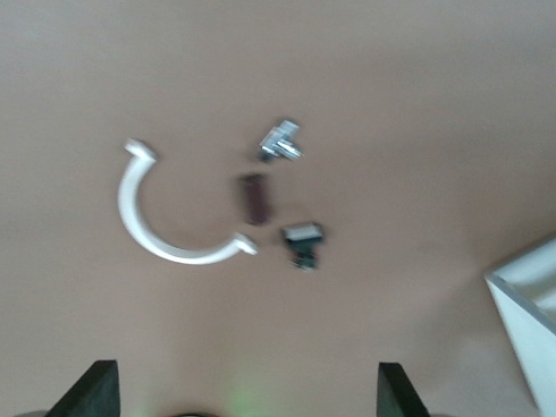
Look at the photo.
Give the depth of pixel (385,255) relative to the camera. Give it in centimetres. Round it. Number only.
62

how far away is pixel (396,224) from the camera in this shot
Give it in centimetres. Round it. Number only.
60

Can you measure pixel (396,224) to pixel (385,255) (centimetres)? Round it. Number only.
5

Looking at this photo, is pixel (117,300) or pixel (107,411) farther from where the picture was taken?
pixel (117,300)

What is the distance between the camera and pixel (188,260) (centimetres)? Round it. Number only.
58

